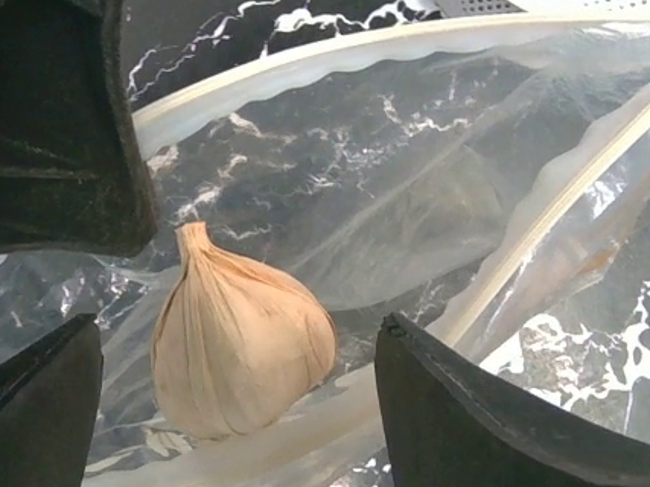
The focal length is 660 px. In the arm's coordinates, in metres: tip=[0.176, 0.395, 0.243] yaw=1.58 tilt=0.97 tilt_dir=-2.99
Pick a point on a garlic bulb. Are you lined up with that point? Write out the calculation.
Garlic bulb: at (245, 346)
Where the gripper would land if lowered vertically: (243, 322)
Offset right in the picture ~ 0.001 m
Offset up in the picture ~ -0.005 m
Picture right, in the arm's axes = (cos(yaw), sin(yaw)) = (cos(1.58), sin(1.58)) = (-0.009, 1.000)
Picture up, in the arm's axes = (-sin(yaw), cos(yaw)) = (-1.000, -0.009)
Move = offset right * picture right + offset up * picture up = 0.001 * (-0.009, 1.000) + (-0.005) * (-1.000, -0.009) = (0.005, 0.001) m
New position = tip + move = (0.176, 0.395) + (0.005, 0.001) = (0.181, 0.396) m
Distance to move = sqrt(0.005**2 + 0.001**2) = 0.005 m
Lined up (within 0.02 m)? 0.005 < 0.02, so yes
